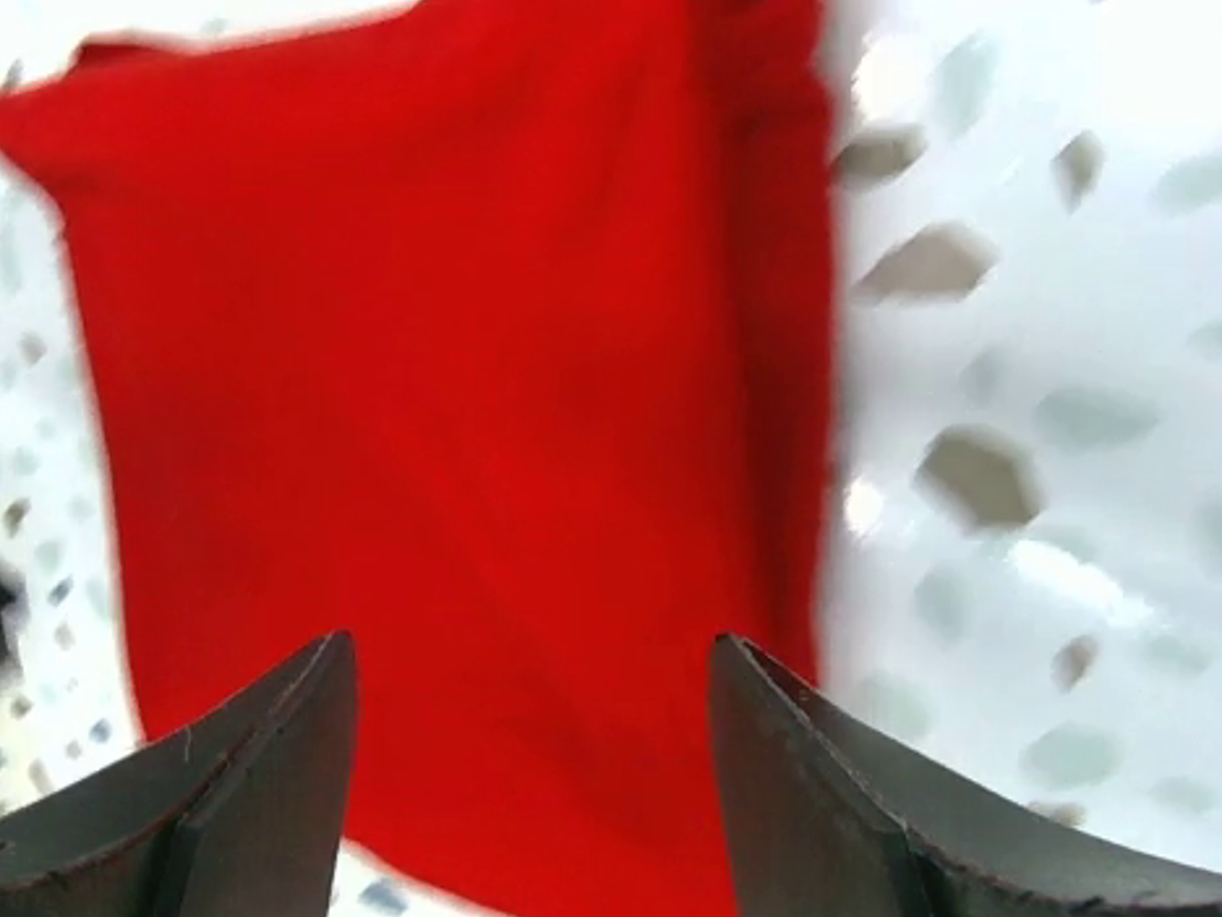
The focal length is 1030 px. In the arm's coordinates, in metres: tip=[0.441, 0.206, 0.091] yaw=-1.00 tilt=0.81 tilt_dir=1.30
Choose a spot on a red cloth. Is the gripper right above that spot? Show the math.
Red cloth: pixel (455, 278)
Spot straight below the gripper: (703, 558)
Gap right in the picture: about -0.054 m
Gap up in the picture: about 0.050 m
Picture right, in the arm's axes = (cos(yaw), sin(yaw)) = (cos(-1.00), sin(-1.00)) = (0.540, -0.841)
Picture up, in the arm's axes = (-sin(yaw), cos(yaw)) = (0.841, 0.540)
Move = gap right * picture right + gap up * picture up = -0.054 * (0.540, -0.841) + 0.050 * (0.841, 0.540) = (0.013, 0.072) m
New position = tip + move = (0.441, 0.206) + (0.013, 0.072) = (0.454, 0.278) m
Distance to move = sqrt(0.013^2 + 0.072^2) = 0.073 m
Lined up (within 0.02 m)? 0.073 >= 0.02, so no
